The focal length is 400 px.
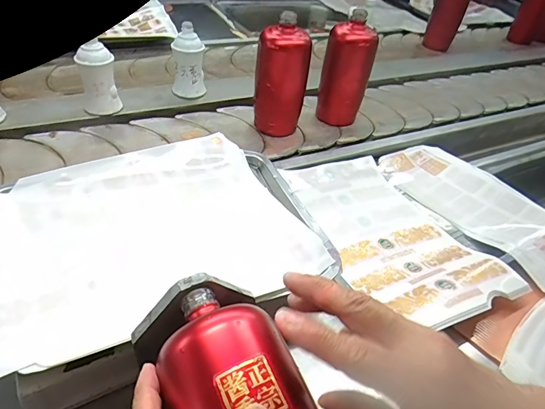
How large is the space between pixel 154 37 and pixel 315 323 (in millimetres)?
926

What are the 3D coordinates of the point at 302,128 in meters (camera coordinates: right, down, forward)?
(0.055, -0.137, 0.716)

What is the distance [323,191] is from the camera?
23.19 inches

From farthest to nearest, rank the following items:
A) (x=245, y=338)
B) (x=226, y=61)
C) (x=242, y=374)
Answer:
(x=226, y=61)
(x=245, y=338)
(x=242, y=374)

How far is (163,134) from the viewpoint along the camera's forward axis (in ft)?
2.173

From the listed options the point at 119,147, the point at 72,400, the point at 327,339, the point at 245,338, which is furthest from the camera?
the point at 119,147

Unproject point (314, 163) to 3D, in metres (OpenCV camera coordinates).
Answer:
(0.065, -0.064, 0.619)

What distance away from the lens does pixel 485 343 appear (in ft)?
1.370

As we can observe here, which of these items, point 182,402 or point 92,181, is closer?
point 182,402

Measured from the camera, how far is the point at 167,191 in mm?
495

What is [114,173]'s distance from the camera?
497mm

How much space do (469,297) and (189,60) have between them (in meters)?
0.573

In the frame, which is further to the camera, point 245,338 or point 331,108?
point 331,108

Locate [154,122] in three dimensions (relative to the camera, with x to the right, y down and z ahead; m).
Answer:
(-0.203, -0.141, 0.680)

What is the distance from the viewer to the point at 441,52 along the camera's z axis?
3.900 feet

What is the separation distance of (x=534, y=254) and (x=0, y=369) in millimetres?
569

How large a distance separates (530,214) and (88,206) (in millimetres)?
589

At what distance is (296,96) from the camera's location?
0.650 meters

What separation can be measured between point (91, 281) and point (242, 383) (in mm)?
226

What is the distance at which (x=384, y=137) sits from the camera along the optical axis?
28.71 inches

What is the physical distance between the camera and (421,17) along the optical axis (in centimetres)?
170.0

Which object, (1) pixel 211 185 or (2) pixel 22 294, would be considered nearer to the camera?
(2) pixel 22 294

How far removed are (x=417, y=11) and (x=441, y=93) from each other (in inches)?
39.31
